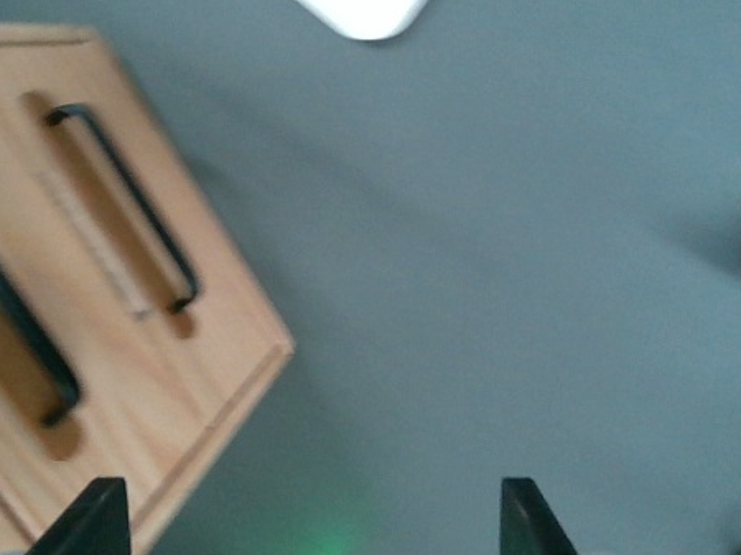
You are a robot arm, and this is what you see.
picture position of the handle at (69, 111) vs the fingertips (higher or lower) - higher
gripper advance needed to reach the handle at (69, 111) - 0.317 meters
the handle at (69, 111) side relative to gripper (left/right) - left
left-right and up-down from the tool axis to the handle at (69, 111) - left: 0.191 meters, up: 0.130 meters
